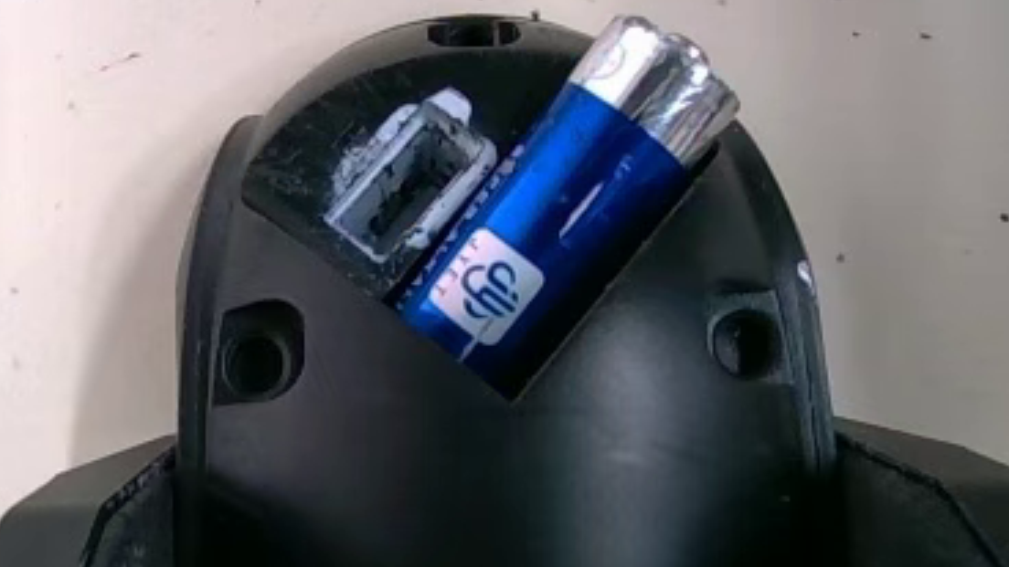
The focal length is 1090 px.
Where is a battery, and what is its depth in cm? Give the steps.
Position in the image: (574, 187)
Edges: (456, 355), (693, 47)
Size in pixels = √((693 − 456)² + (355 − 47)²) = 389 px
True size ≈ 3.1 cm
Depth = focal length × true size / size in pixels = 1090 × 3.1 / 389 = 8.7 cm
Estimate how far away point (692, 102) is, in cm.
8.5
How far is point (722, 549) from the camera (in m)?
0.08
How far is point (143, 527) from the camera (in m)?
0.08
